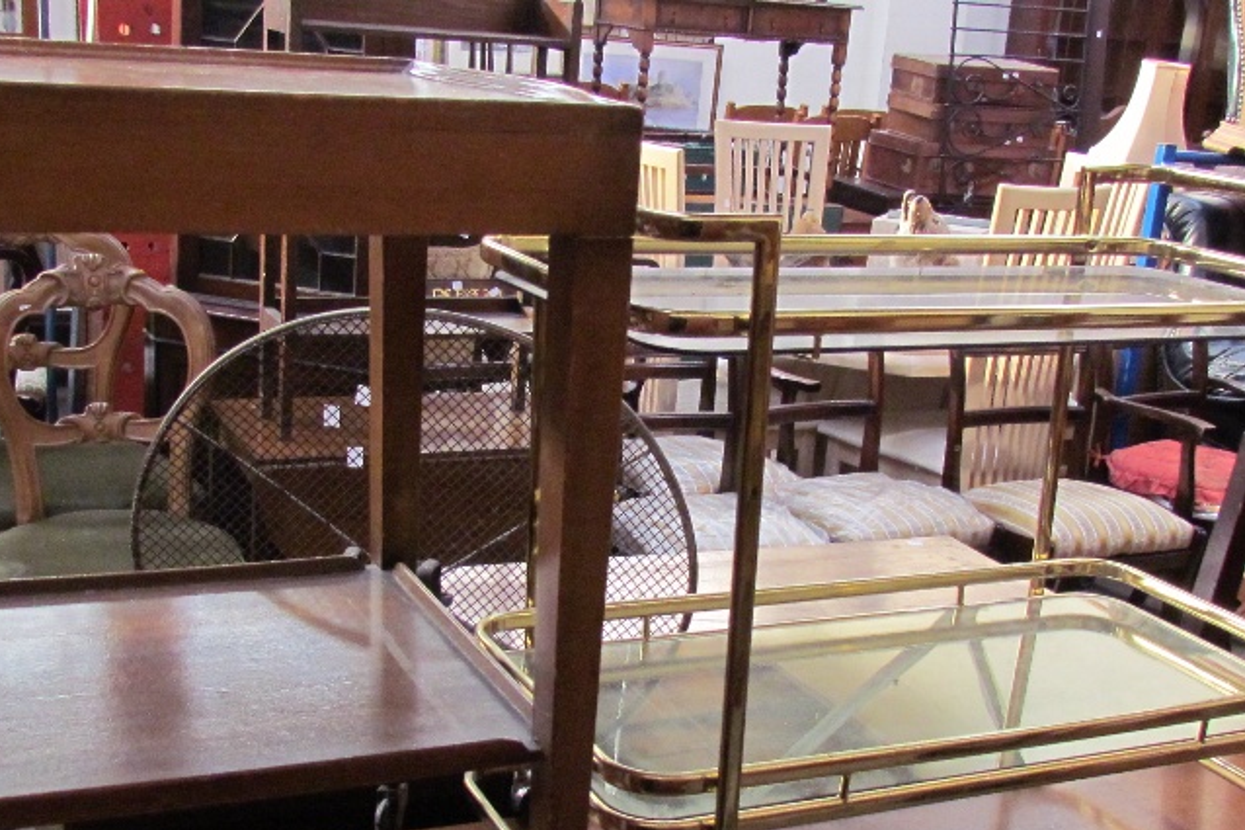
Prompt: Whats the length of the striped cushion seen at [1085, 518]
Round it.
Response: 44cm

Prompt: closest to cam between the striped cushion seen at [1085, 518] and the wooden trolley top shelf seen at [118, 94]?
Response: The wooden trolley top shelf

